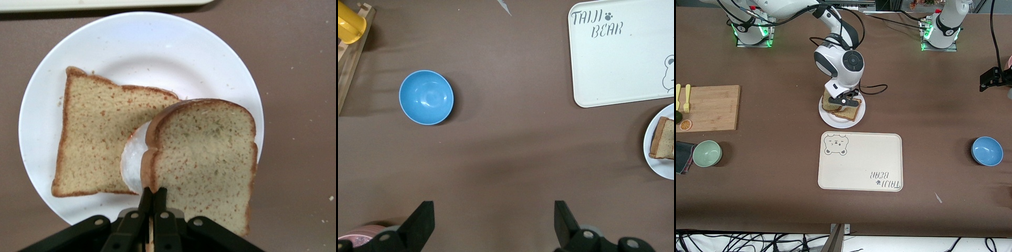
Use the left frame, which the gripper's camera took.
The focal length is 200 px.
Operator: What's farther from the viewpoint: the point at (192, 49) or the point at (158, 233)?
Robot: I'd go with the point at (192, 49).
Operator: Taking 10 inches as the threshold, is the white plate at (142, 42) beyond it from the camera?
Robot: No
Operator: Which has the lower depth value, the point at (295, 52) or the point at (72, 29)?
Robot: It looks like the point at (72, 29) is nearer.
